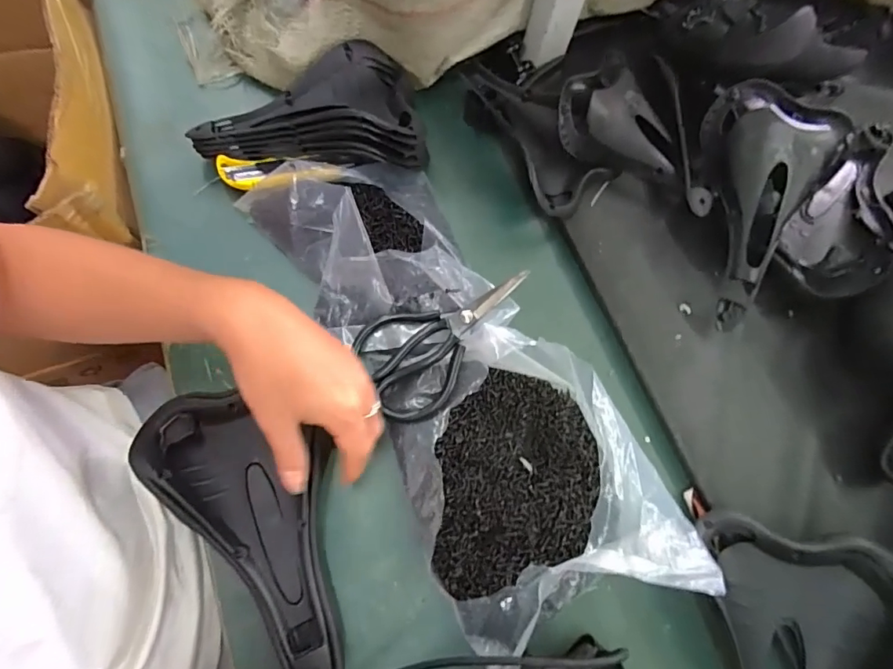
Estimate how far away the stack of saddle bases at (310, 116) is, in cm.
54.0
